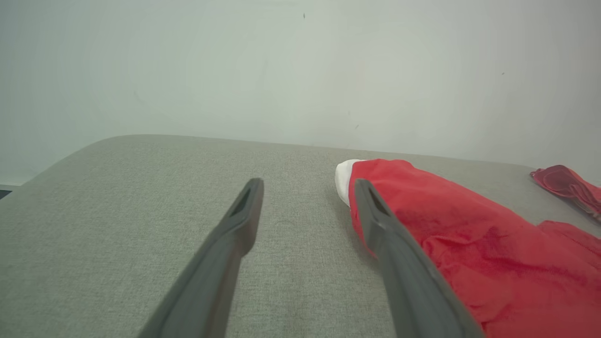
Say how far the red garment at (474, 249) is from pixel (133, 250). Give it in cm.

Between the red garment at (474, 249) and pixel (133, 250), the distance is 32.8 cm.

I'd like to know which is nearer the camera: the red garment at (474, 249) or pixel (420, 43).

The red garment at (474, 249) and pixel (420, 43) differ in depth, and the closer of them is the red garment at (474, 249).

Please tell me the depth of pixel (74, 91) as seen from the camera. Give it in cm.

From the viewpoint of this photo, pixel (74, 91) is 54.2 cm away.

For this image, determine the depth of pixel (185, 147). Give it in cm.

Pixel (185, 147) is at a depth of 39.9 cm.

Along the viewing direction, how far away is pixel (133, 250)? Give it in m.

Measured from the camera, pixel (133, 250) is 0.208 m away.

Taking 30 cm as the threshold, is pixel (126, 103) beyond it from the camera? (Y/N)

Y

